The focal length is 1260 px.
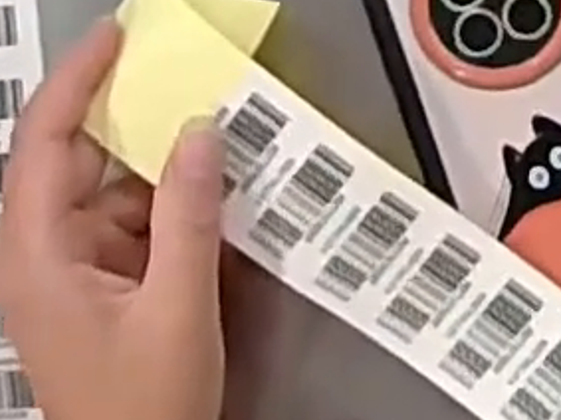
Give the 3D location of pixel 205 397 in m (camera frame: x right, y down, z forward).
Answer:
(-0.022, 0.056, 0.387)

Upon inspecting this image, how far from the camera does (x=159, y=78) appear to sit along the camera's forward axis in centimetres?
39.1

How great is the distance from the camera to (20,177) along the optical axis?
0.376 meters

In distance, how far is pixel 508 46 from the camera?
394mm

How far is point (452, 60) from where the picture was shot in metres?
0.400

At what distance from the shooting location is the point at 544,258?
399mm

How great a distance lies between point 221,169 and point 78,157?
4.5 centimetres

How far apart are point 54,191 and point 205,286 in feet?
0.172

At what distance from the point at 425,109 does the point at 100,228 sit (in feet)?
0.363

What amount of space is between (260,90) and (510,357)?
0.390 feet

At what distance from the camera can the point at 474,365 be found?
0.409 metres

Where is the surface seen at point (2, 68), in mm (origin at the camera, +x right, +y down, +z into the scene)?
(-96, -50, 449)

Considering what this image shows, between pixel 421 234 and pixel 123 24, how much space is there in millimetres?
115

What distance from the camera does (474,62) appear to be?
39.8cm

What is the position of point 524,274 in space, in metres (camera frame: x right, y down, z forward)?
(0.078, 0.021, 0.399)

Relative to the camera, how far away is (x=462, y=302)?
40.3 cm

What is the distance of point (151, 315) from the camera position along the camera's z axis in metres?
0.378
